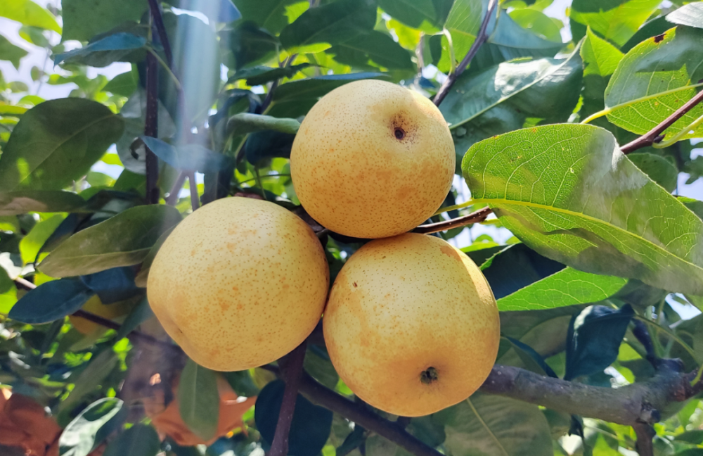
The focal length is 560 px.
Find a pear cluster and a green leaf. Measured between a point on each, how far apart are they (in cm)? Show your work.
Pear cluster: at (375, 294), depth ≈ 25.0 cm
Green leaf: at (110, 241), depth ≈ 27.5 cm
Difference in the image plane ≈ 13.2 cm
Depth difference = 27.5 − 25.0 = 2.5 cm
Distance = √(difference in the image plane² + depth difference²) = √(13.2² + 2.5²) = 13.4 cm
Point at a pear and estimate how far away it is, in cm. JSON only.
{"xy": [238, 283], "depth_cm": 24.1}
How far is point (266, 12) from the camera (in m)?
0.374
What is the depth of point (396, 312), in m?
0.242
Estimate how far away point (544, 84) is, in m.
0.327
